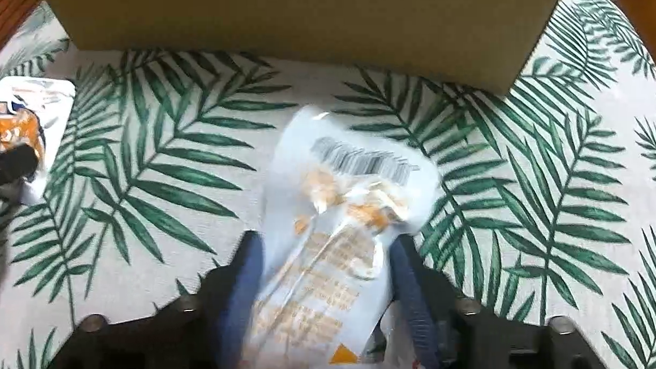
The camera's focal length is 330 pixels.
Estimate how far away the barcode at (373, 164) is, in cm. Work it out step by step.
Real size ≈ 4.1 cm
Edge pixels: (311, 149), (409, 174)
Size in the image = √((409 - 311)² + (174 - 149)²) = 101 px
Distance = focal length · real size / size in the image = 330 · 4.1 / 101 = 13.4 cm
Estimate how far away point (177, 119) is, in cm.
16.2
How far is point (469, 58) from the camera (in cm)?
14.8
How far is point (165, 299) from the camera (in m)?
0.117
